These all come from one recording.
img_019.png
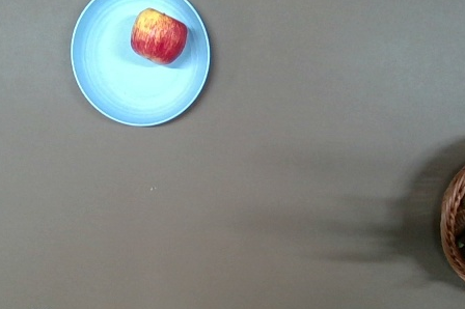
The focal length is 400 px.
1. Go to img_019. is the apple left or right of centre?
left
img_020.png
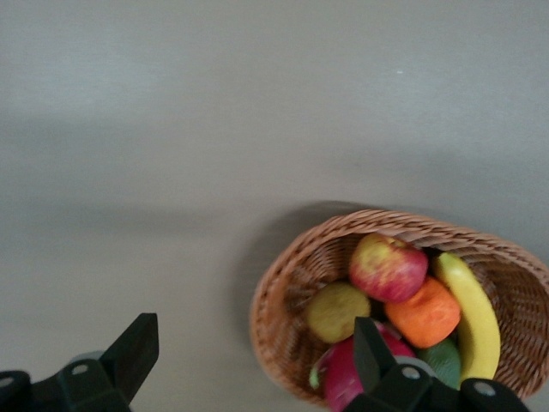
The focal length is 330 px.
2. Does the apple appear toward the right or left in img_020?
right
